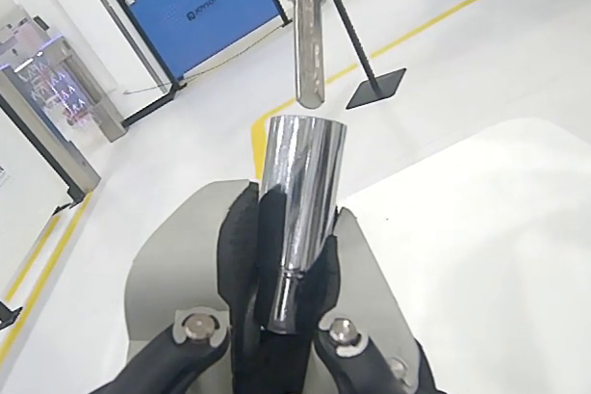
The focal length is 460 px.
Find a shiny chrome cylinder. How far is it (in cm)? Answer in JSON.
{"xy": [305, 145], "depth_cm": 10.9}
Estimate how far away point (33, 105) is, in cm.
386.3
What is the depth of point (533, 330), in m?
0.357
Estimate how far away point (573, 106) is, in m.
1.564
